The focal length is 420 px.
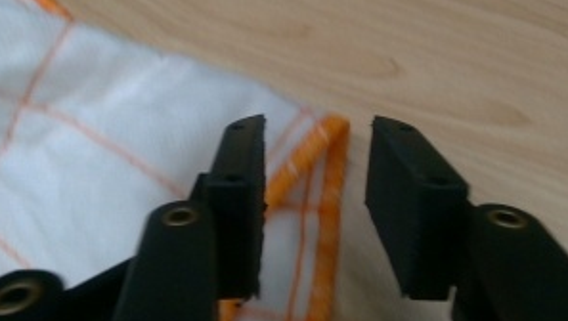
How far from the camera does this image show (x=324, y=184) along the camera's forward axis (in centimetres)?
13.2

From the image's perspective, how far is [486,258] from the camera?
0.064m

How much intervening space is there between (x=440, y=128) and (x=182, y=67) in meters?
0.102

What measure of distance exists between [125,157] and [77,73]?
0.151 ft

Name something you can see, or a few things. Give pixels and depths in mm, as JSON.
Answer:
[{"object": "cloth", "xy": [16, 142], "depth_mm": 154}]

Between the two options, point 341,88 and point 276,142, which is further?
point 341,88

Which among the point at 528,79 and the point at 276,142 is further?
the point at 528,79

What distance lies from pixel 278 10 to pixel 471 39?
0.278ft

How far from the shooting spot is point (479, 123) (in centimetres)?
15.5

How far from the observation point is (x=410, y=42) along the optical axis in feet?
0.572

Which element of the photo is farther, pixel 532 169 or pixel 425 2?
pixel 425 2

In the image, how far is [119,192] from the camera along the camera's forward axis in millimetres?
144

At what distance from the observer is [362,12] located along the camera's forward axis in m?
0.184

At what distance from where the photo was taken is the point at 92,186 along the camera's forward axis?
14.5cm

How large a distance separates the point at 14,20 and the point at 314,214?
157 mm

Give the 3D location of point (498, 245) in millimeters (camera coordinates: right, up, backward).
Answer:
(33, -13, -65)

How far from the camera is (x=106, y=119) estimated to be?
15.5 cm

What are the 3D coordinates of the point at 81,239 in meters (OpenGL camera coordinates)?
(-0.067, -0.026, -0.137)
